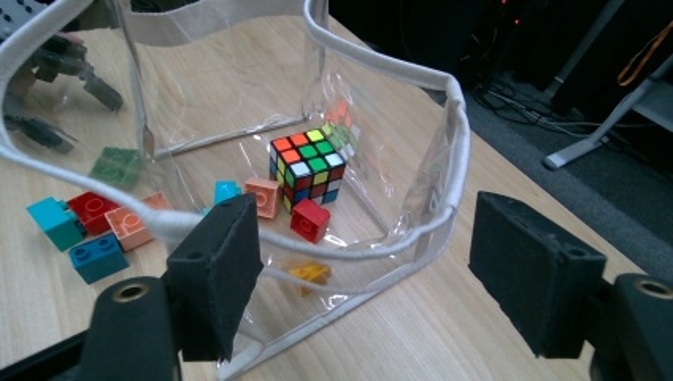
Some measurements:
How much depth separates the cube seen at (308, 165) from the point at (513, 73) in inches? Roughly is fine.
=> 69 in.
how far away is the point at (151, 35) from the camera in this shot
Measure in inches. Roughly is fine.
=> 9 in.
Which has the larger distance to the camera, the point at (54, 229) or the point at (581, 235)?
=> The point at (581, 235).
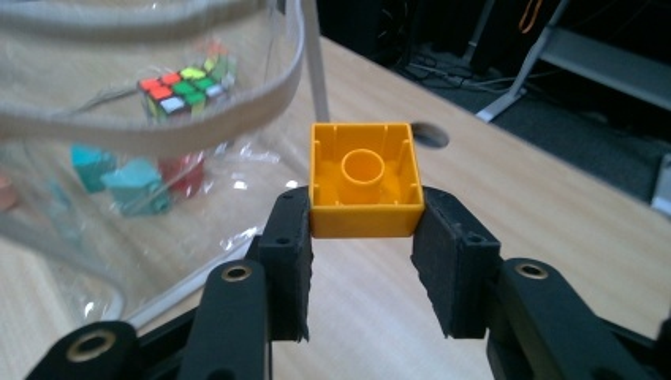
How much depth separates the point at (40, 333) from the point at (358, 16) in inches? Roughly is fine.
=> 55 in.
how far away is the point at (518, 230) from the camera in this shot
Measure in inches. Roughly is fine.
=> 12 in.
Which has the larger distance to the camera, the point at (100, 186) or the point at (304, 345)?
=> The point at (100, 186).
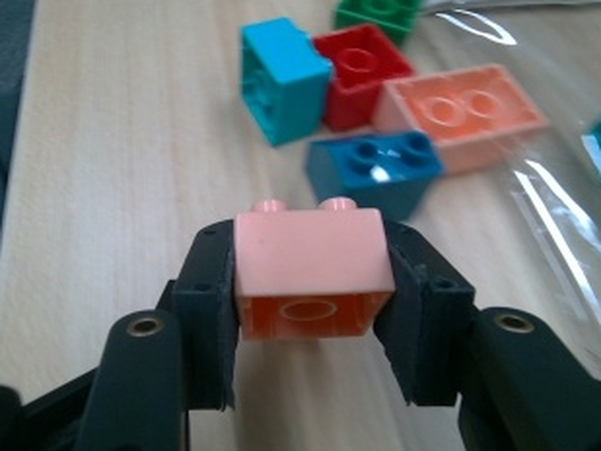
How much depth separates the point at (286, 265) from the point at (535, 43) in inches? Roughly is fine.
=> 5 in.
how far away is the point at (255, 61) from the camera in this shot
Measure in inches. Roughly is fine.
=> 6 in.
Which has the larger distance to the camera, the pink brick seen at (312, 273) or the point at (576, 284)?
=> The point at (576, 284).
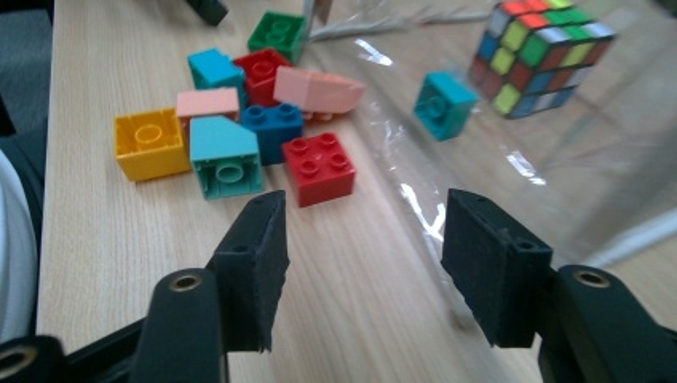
How much depth separates the red brick seen at (321, 166) from the point at (578, 120) in inches? Roughly is fine.
=> 3 in.
how far away is the point at (217, 147) from the camera in this shot
Measure in inches. Roughly is fine.
=> 7 in.
Which has the larger distance to the camera, the point at (393, 195) or the point at (82, 323)?
=> The point at (393, 195).
